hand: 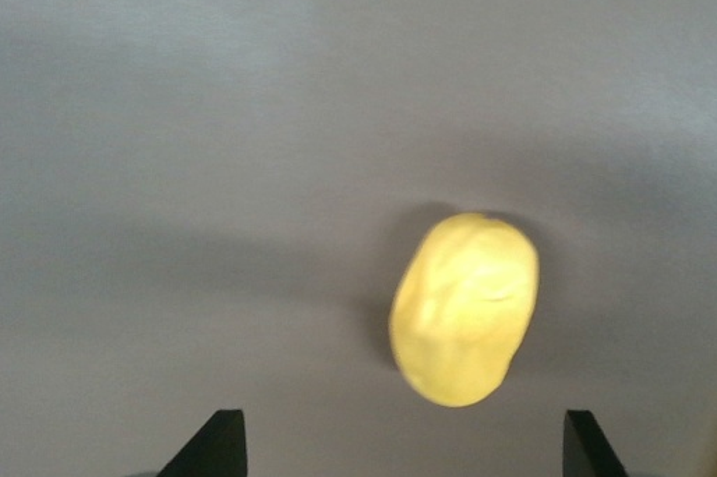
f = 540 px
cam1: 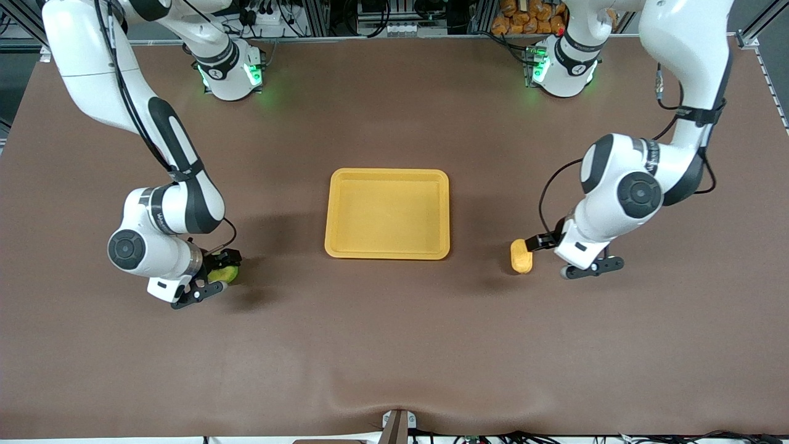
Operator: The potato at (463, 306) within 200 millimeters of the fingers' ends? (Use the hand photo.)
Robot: yes
